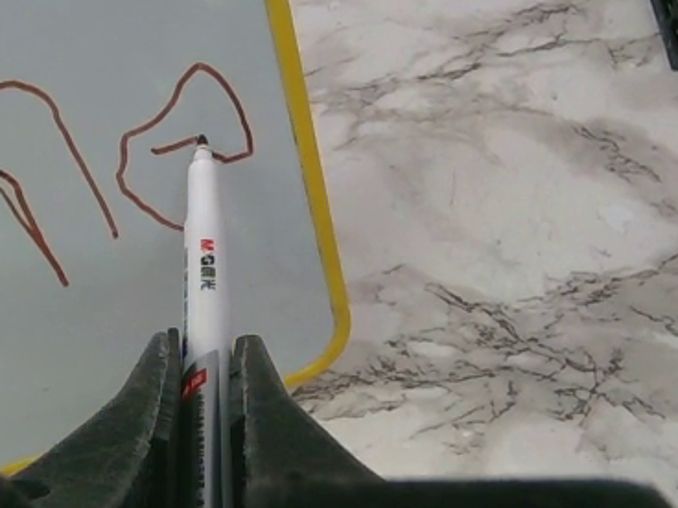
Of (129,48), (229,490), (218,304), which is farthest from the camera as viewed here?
(129,48)

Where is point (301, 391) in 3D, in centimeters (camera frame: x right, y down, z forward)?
(-1.6, 5.5, 28.9)

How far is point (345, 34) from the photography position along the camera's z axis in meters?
0.366

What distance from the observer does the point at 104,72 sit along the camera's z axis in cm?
17.6

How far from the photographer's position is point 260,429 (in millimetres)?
94

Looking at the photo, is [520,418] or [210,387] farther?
[520,418]

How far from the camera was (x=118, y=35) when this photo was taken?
171mm

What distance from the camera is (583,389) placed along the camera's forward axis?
290mm

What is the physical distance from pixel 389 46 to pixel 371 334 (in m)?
0.149

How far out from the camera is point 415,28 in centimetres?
36.7

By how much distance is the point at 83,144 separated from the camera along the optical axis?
0.186m

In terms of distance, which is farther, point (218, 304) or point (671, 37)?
point (671, 37)

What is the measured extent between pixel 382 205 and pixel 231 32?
0.155 meters

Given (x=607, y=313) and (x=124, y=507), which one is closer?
(x=124, y=507)

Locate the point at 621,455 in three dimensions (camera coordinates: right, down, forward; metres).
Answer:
(0.103, 0.074, 0.279)

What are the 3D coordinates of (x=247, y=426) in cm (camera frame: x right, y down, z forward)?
(-1.2, 2.3, 9.6)

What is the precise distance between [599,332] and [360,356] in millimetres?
95

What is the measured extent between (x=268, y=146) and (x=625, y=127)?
0.203m

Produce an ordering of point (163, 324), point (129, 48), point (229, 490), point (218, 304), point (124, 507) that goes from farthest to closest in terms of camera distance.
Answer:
point (163, 324) → point (129, 48) → point (218, 304) → point (229, 490) → point (124, 507)

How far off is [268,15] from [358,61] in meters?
0.183

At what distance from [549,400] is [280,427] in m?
0.214

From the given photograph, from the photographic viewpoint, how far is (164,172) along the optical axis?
7.80 inches

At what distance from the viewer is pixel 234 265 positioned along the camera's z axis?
22.5 cm
